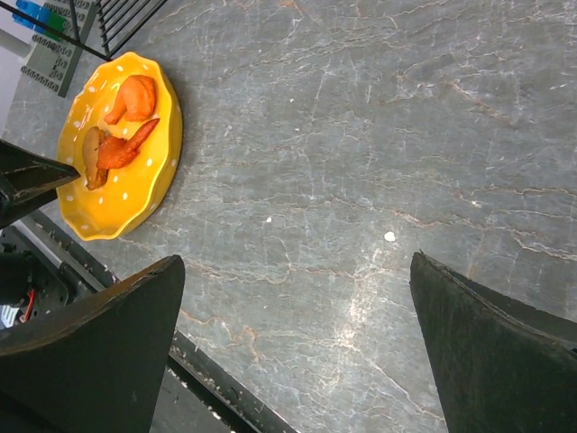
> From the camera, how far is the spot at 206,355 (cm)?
32.6 cm.
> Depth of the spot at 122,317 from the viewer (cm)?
10.0 cm.
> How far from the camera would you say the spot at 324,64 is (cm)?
29.8 cm.
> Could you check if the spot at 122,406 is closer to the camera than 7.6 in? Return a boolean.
True
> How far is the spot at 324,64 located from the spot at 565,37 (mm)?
155 mm.
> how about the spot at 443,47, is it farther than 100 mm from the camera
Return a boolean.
True
